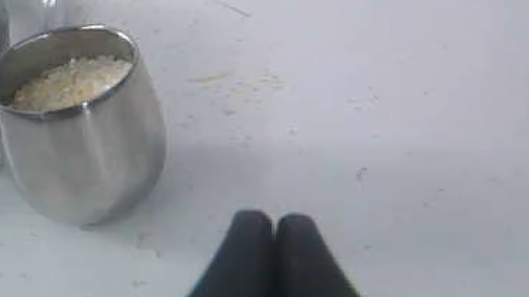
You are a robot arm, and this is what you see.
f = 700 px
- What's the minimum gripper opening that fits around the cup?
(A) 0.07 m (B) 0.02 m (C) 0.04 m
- A
